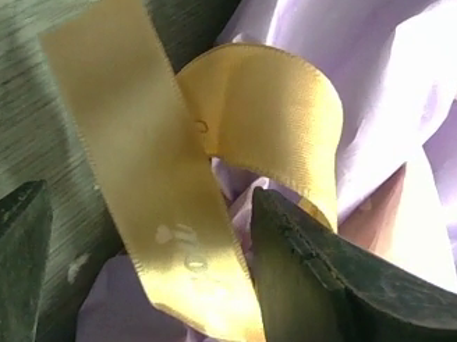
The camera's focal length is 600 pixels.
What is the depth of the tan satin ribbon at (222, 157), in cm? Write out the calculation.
Physical span ≈ 5.8 cm
Endpoints: (108, 205), (340, 109)
Span in pixels = √((340 − 108)² + (205 − 109)²) = 251 px
Depth = focal length × physical span / span in pixels = 600 × 5.8 / 251 = 13.9 cm
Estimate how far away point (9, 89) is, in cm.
15.7
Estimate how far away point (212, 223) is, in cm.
13.4
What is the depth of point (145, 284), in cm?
13.8
